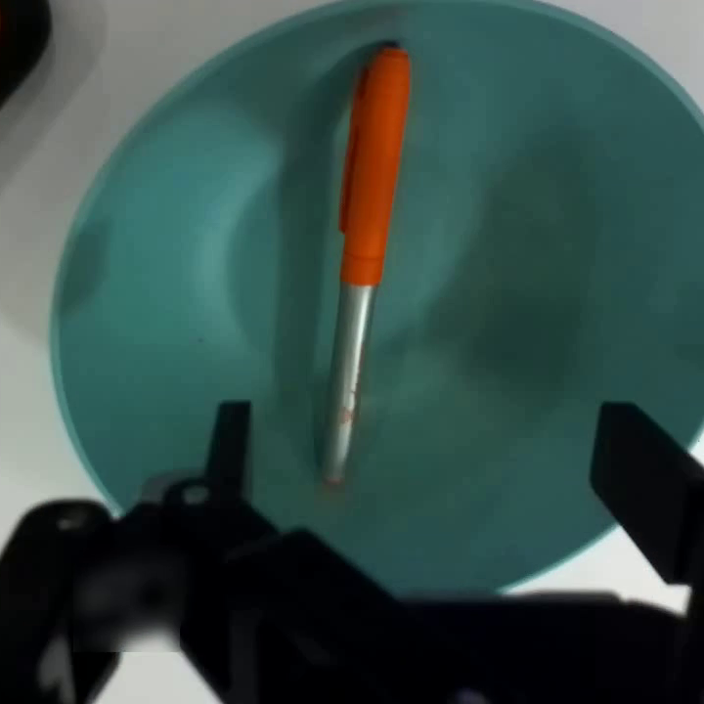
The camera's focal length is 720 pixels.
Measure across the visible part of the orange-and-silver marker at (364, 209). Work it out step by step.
Physical span ≈ 14.1 cm
Edge pixels: (326, 482), (388, 47)
Span in the image = √((388 - 326)² + (482 - 47)²) = 439 px
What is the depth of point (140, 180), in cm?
19.0
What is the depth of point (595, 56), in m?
0.15
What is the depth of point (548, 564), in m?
0.21
